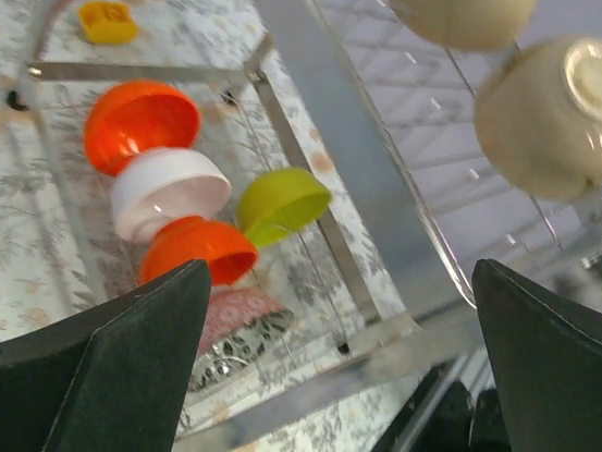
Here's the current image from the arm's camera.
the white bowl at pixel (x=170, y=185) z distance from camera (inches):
16
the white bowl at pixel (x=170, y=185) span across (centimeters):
7
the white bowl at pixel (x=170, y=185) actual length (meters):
0.10
